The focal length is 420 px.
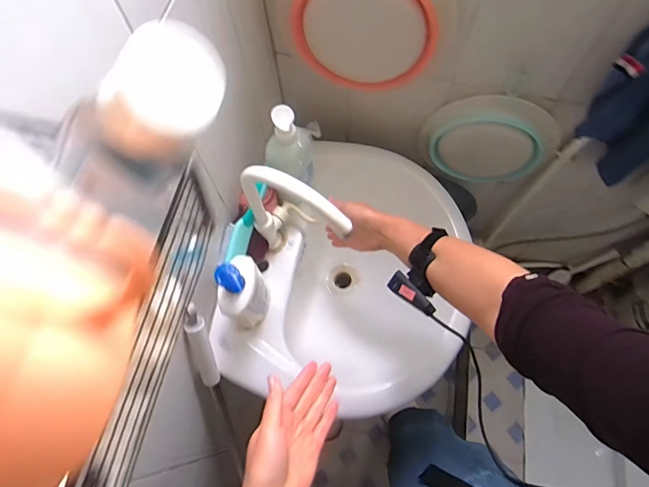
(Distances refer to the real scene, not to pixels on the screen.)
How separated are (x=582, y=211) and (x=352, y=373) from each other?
692 mm

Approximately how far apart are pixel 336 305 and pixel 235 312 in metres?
0.29

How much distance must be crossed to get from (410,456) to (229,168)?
0.64 m

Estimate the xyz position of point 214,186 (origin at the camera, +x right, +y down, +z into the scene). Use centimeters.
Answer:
(-16.7, -8.8, 64.9)

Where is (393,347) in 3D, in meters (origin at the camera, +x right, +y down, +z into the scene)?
(0.131, 0.193, 0.785)

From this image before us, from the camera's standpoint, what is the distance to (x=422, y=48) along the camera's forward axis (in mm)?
663

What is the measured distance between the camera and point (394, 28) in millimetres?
633

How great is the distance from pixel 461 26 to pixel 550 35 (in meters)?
0.14

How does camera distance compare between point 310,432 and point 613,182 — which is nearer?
point 310,432

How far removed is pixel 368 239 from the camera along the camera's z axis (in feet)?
2.06

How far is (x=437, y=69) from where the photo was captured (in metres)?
0.73

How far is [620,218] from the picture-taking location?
94.4 cm

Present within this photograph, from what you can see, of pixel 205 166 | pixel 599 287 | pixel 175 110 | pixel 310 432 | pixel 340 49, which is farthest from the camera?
pixel 599 287

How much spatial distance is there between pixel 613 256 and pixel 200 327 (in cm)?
110.9

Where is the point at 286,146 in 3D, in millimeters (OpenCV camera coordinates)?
(-61, -159, 681)

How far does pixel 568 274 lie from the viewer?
4.169ft

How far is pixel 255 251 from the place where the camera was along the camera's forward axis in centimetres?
72.4

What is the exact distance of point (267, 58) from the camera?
77.1 centimetres

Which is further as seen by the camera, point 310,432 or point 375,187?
point 375,187

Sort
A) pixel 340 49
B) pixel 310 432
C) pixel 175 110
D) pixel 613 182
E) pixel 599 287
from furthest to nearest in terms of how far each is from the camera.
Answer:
pixel 599 287 → pixel 613 182 → pixel 340 49 → pixel 310 432 → pixel 175 110

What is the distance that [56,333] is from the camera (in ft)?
0.44

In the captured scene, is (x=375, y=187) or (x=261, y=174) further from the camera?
(x=375, y=187)

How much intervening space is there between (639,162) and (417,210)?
1.377ft
